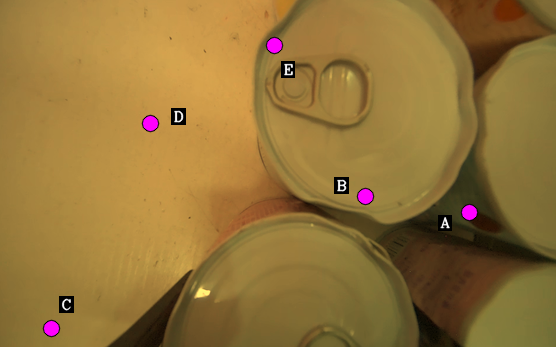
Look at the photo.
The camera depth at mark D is 4.6 inches.
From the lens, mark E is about 2.4 inches away.
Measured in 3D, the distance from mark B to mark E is 2.1 inches.
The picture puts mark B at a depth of 2.4 inches.
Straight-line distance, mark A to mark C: 8.2 inches.
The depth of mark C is 4.3 inches.
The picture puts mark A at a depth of 2.9 inches.
